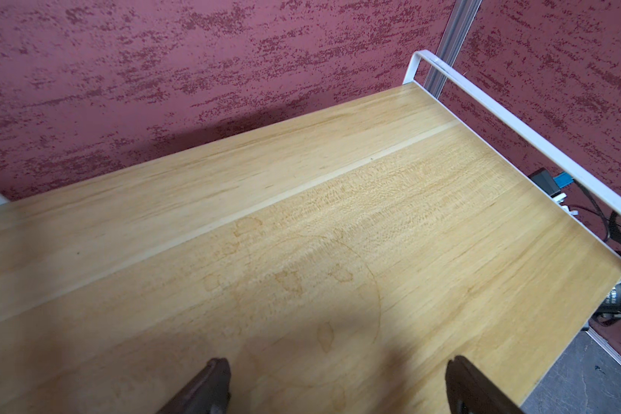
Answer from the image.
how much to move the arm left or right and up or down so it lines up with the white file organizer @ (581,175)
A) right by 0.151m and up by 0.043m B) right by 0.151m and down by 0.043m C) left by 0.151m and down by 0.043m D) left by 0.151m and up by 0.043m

A

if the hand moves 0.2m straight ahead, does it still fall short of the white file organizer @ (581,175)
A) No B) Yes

A

